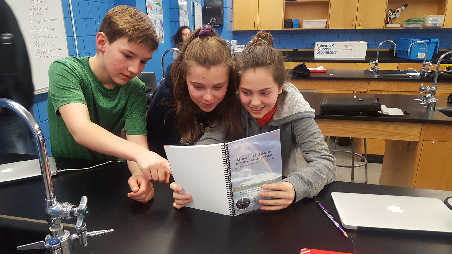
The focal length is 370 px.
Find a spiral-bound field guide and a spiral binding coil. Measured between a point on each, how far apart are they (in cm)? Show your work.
Spiral-bound field guide: at (227, 171), depth ≈ 102.2 cm
Spiral binding coil: at (228, 179), depth ≈ 103.0 cm
Difference across the image ≈ 2.1 cm
Depth difference = 103.0 − 102.2 = 0.8 cm
Distance = √(difference across the image² + depth difference²) = √(2.1² + 0.8²) = 2.2 cm
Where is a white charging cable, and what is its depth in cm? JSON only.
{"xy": [87, 168], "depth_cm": 139.0}
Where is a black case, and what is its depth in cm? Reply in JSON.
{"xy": [350, 104], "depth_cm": 233.8}
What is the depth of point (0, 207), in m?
1.155
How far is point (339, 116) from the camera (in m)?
2.364
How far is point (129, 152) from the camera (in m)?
1.151
